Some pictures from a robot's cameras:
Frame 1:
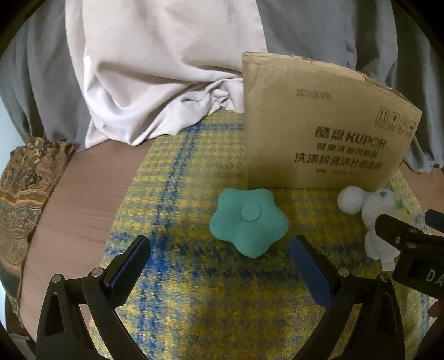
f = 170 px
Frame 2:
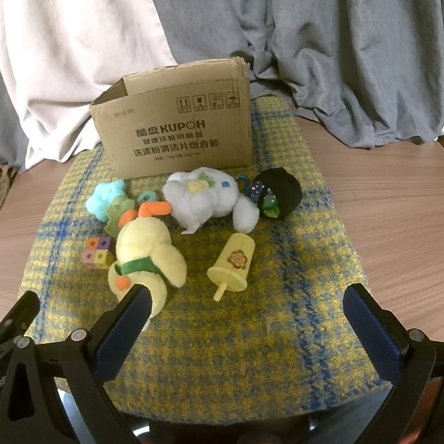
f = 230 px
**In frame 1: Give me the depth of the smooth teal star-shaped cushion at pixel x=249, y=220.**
Relative to the camera, the smooth teal star-shaped cushion at pixel x=249, y=220 sits at a depth of 161 mm.

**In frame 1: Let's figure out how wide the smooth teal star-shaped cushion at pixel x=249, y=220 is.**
In reality, the smooth teal star-shaped cushion at pixel x=249, y=220 is 77 mm wide.

